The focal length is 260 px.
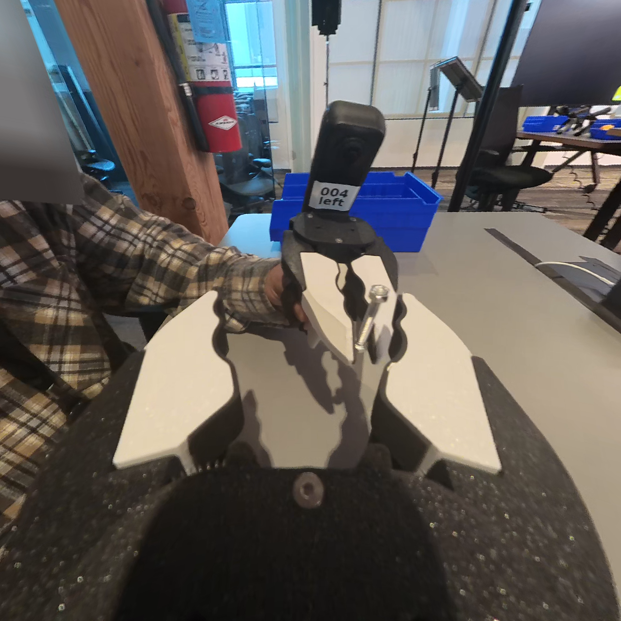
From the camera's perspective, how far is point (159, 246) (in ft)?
1.204

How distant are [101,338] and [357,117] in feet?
1.273

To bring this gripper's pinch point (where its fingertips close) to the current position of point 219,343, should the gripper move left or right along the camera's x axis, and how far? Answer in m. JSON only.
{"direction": "left", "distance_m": 0.032}

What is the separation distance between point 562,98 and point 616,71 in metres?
0.506

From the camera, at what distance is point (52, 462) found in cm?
5.6

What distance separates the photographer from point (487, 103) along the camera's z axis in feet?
3.172

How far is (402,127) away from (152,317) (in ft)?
16.502

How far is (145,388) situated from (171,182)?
0.747m

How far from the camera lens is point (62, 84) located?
305.8 centimetres

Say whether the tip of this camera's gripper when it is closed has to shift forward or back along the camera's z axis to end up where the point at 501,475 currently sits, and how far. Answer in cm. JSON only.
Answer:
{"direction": "back", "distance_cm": 8.7}

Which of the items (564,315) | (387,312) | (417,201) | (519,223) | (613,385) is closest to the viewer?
(387,312)

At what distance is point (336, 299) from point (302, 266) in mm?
38

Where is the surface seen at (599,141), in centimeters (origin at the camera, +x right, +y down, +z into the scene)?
(180.2, -105.5, 162.6)

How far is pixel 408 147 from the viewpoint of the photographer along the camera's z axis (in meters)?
4.306

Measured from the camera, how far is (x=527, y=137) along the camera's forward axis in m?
2.133

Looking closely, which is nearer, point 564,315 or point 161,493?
point 161,493

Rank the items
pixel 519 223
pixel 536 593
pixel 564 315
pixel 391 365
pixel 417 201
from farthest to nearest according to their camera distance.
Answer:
pixel 519 223 > pixel 417 201 > pixel 564 315 > pixel 391 365 > pixel 536 593

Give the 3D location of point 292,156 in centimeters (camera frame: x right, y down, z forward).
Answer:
(-28.0, -240.9, 406.3)

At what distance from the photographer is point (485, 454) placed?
0.059m

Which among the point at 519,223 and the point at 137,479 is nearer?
the point at 137,479

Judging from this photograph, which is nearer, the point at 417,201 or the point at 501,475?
the point at 501,475

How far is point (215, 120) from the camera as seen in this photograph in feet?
2.018

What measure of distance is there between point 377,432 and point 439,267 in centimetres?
44.0

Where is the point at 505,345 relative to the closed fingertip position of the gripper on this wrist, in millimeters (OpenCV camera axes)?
(229, 50, 163)

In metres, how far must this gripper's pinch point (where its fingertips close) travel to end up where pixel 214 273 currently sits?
0.223

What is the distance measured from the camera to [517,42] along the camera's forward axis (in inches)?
141.02

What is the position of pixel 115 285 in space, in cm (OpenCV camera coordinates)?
(-28.8, -3.7, 38.4)
